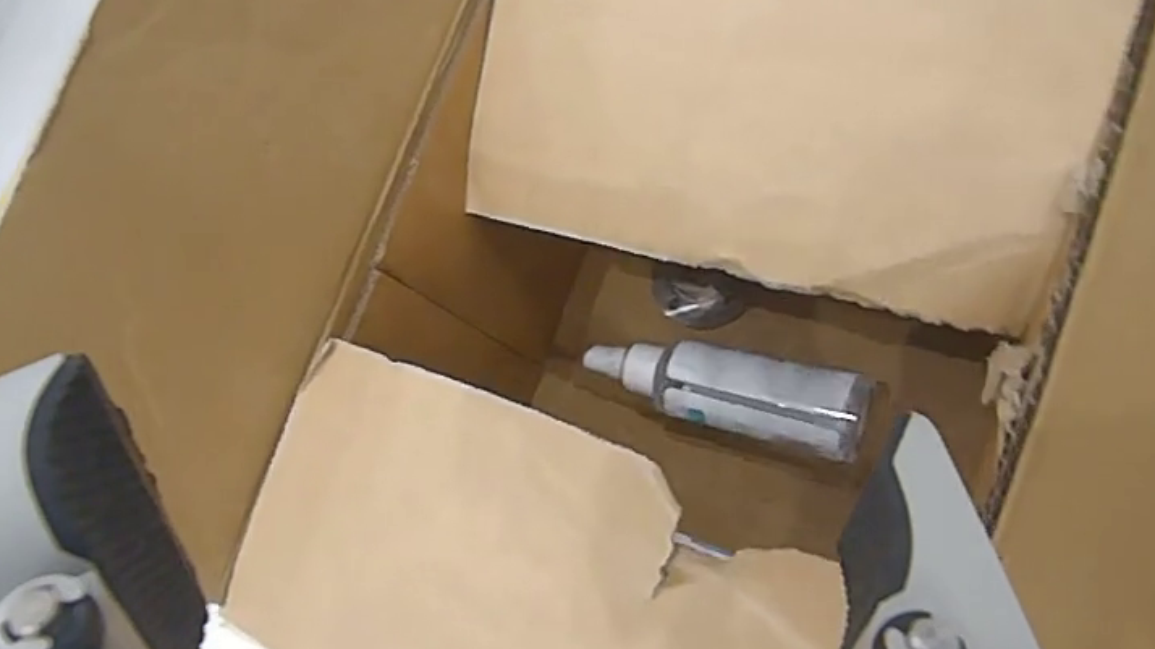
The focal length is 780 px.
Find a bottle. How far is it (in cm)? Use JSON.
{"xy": [743, 398], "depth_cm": 31.9}
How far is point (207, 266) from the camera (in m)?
0.27
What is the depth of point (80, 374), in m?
0.10
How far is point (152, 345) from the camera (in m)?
0.27
